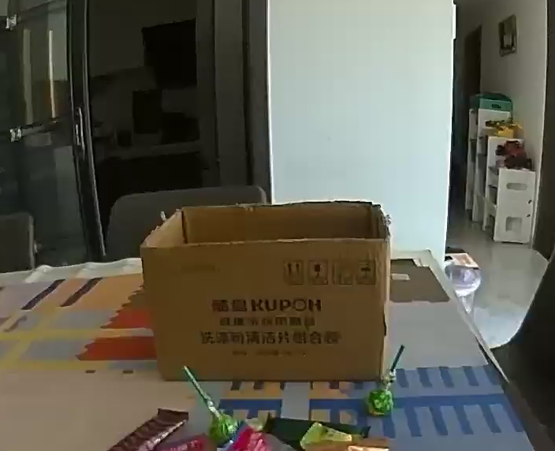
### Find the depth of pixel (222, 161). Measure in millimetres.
approx. 1863 mm

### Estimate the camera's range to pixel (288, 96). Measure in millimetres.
approx. 1596 mm

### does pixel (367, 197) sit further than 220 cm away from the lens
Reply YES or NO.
NO

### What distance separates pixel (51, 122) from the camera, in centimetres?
approx. 185.4 cm

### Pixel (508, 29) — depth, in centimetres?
approx. 389.7 cm

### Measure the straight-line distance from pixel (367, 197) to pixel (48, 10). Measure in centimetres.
approx. 151.7 cm

